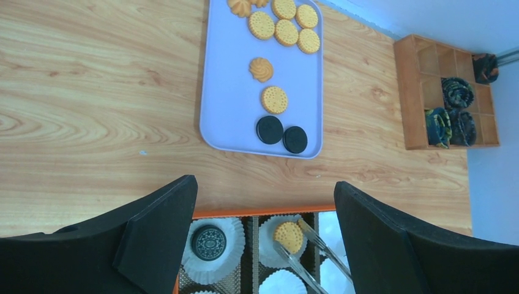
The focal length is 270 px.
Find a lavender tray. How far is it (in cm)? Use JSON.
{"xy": [231, 108], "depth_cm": 41.0}
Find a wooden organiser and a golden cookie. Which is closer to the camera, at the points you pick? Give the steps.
Wooden organiser: at (429, 60), depth ≈ 64.0 cm
Golden cookie: at (262, 27), depth ≈ 44.4 cm
Comparison: 44.4 < 64.0
Closer to the camera: golden cookie
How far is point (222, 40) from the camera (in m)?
0.416
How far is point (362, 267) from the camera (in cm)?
10.3
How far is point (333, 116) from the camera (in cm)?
51.1
